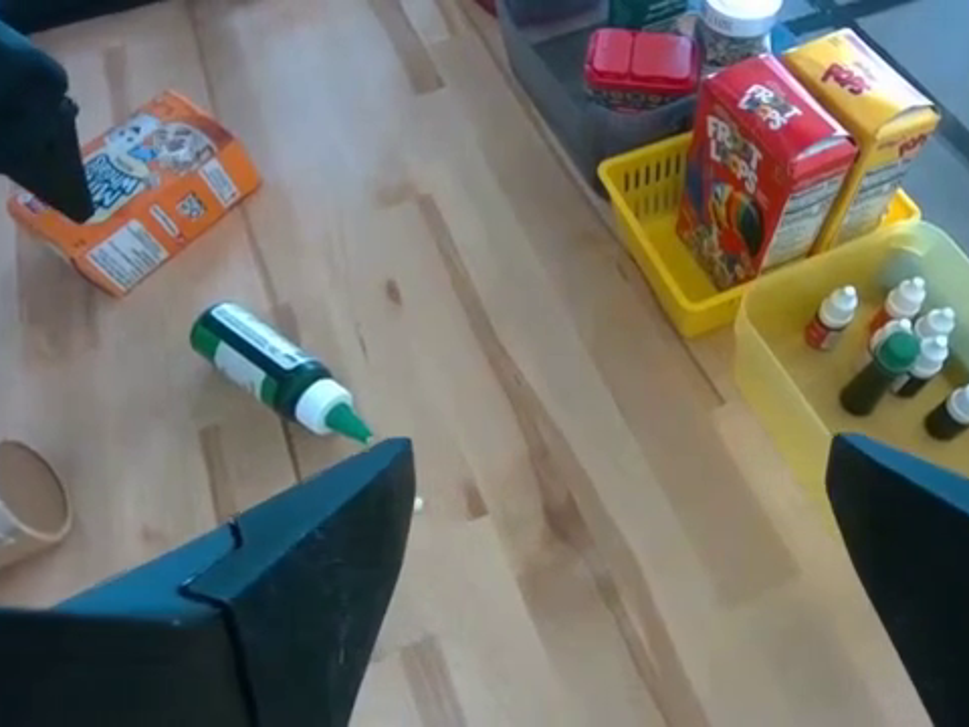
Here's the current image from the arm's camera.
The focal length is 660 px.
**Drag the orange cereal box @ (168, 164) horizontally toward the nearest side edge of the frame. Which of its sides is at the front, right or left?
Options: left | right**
left

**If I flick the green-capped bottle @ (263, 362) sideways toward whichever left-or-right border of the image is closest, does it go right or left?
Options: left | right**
left

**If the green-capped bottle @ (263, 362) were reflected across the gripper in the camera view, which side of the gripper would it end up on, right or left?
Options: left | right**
right

